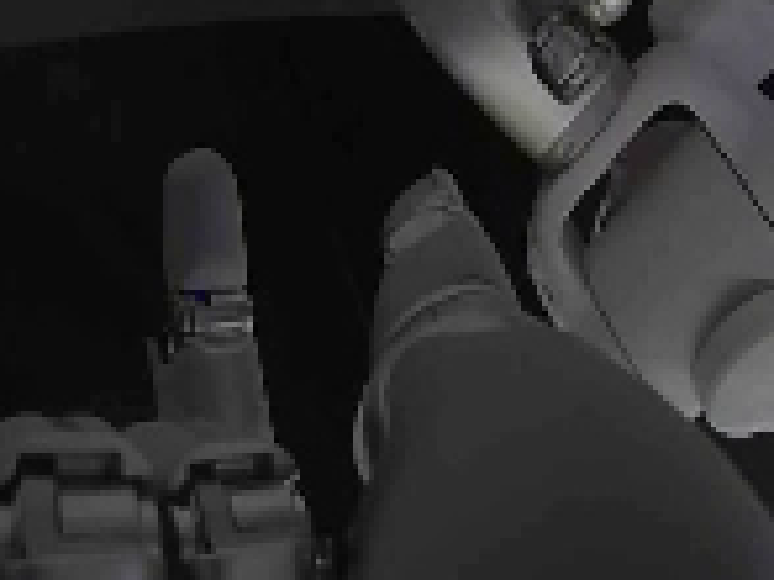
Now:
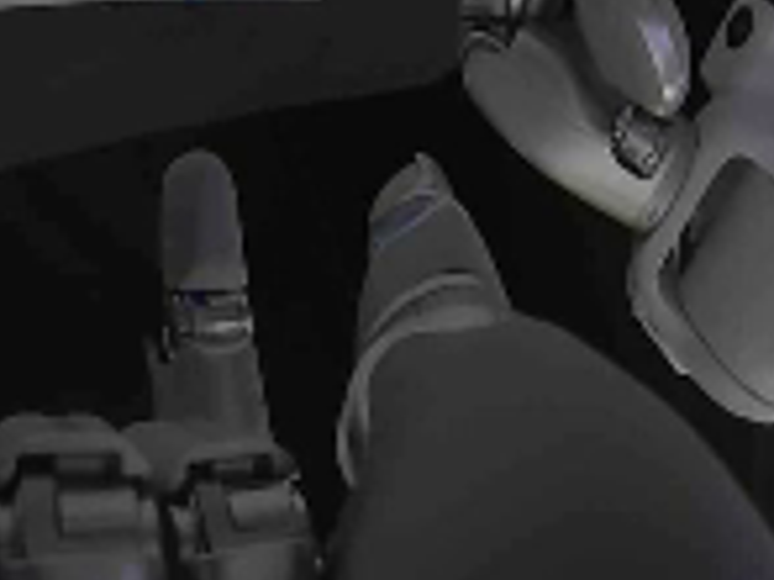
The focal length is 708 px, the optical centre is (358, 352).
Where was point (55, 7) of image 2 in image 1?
out of view
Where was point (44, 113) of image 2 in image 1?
out of view
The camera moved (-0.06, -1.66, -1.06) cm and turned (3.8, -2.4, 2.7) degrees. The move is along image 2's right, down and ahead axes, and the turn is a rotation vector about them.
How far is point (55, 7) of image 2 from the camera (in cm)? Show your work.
In image 1: out of view, so can't triangulate
Estimated depth ≈ 28.4 cm
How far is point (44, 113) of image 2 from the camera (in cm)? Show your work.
In image 1: out of view, so can't triangulate
Estimated depth ≈ 36.9 cm
